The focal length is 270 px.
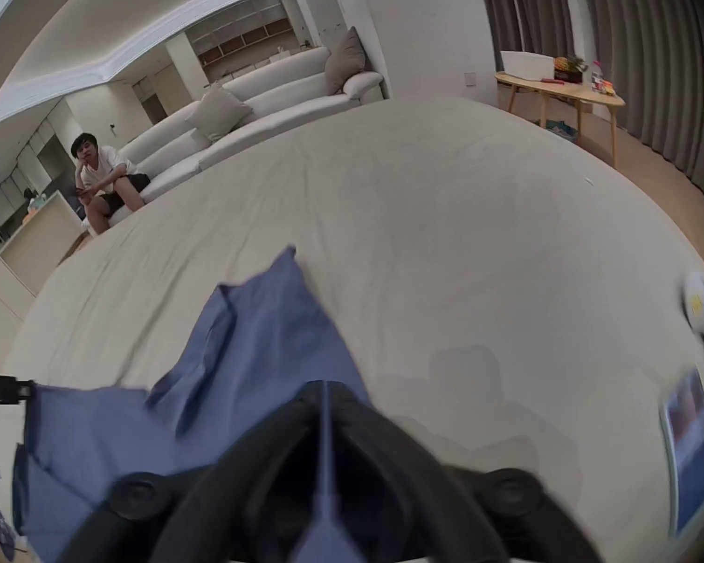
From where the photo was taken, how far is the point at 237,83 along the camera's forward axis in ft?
5.262

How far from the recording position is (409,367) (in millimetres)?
200

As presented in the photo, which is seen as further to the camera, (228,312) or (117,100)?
(117,100)

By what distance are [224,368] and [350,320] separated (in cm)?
12.4

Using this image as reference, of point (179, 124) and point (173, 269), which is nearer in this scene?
point (173, 269)

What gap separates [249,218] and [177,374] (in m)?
0.277

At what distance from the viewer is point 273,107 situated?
170.5 cm

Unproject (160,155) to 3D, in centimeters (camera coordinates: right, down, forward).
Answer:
(-166.8, -111.9, 174.8)

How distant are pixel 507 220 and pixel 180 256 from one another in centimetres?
49.9

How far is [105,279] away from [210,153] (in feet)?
4.643

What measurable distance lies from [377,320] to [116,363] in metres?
0.365

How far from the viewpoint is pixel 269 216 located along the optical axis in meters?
0.400

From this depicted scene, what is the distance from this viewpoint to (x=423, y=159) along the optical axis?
40.0 centimetres

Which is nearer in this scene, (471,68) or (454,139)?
(454,139)

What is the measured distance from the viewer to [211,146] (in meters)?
1.767

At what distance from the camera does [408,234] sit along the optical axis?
0.294m

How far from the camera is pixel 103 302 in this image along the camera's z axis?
0.380 m

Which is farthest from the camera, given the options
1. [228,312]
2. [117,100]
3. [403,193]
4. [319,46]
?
[117,100]

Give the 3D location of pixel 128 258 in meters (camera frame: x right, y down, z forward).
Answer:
(-0.520, -0.050, 0.472)

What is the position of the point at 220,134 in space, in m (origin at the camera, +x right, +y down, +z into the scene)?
(-0.997, -1.143, 1.677)

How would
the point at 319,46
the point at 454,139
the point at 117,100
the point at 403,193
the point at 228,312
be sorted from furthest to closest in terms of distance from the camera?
the point at 117,100, the point at 319,46, the point at 454,139, the point at 403,193, the point at 228,312

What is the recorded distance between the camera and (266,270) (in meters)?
0.303

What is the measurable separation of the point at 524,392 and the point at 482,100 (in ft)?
6.440
